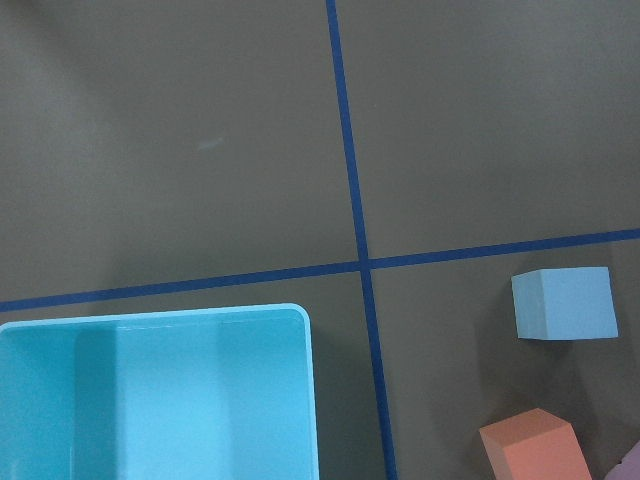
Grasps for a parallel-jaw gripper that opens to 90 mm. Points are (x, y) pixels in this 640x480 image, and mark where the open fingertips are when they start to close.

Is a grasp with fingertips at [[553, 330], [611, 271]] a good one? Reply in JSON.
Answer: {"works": false, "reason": "finger_hits_object"}

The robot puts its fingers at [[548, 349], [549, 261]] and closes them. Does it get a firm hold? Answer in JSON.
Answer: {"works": true}

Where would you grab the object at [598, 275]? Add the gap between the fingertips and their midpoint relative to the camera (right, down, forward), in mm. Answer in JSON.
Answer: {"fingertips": [[549, 350], [574, 257]], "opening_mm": 88, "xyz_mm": [220, 56, 421]}

